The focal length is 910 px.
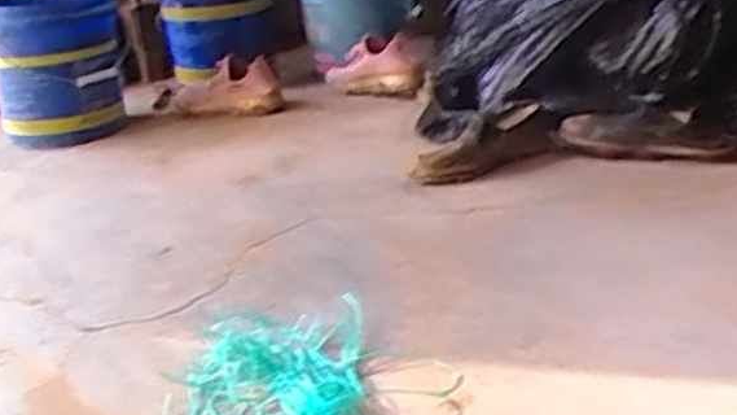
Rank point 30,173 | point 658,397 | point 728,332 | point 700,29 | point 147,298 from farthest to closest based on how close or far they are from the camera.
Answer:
point 30,173 > point 700,29 > point 147,298 > point 728,332 > point 658,397

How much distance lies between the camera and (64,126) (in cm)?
166.4

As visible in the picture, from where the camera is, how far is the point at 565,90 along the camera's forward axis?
1.379 metres

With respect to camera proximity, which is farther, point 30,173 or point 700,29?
point 30,173

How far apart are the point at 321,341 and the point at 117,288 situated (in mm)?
328

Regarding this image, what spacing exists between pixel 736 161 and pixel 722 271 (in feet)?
0.983

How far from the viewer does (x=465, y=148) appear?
1273mm

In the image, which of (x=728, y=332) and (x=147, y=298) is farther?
(x=147, y=298)

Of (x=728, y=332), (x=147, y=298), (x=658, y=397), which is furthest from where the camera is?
(x=147, y=298)

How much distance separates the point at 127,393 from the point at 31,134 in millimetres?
942

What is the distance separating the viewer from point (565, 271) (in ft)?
3.369

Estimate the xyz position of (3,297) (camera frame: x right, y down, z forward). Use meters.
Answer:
(-0.446, 0.110, 1.113)

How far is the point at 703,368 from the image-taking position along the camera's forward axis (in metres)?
0.821

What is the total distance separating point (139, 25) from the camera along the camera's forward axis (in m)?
2.016

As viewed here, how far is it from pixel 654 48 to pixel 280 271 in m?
0.653

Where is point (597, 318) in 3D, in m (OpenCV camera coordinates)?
(0.229, 0.110, 0.908)

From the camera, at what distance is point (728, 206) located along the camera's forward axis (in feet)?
3.627

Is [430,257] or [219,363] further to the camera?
[430,257]

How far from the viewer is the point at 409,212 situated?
4.049ft

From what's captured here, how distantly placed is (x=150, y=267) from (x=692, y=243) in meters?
0.653

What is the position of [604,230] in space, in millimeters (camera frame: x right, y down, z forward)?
(284, 27, 1097)

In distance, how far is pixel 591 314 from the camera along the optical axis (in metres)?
0.918

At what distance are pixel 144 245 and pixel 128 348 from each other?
276mm
